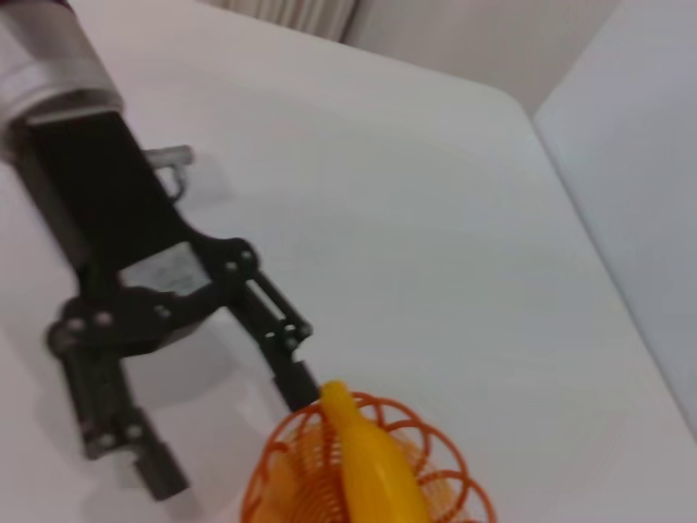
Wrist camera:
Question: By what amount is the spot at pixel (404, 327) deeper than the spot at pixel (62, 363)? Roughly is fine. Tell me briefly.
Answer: Around 21 cm deeper.

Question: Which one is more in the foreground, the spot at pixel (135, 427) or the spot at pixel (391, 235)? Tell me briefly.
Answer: The spot at pixel (135, 427), by the look of it.

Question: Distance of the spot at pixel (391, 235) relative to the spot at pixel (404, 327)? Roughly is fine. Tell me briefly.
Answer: About 8 cm.

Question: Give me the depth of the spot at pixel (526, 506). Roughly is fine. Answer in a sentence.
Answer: The depth is 37 cm.

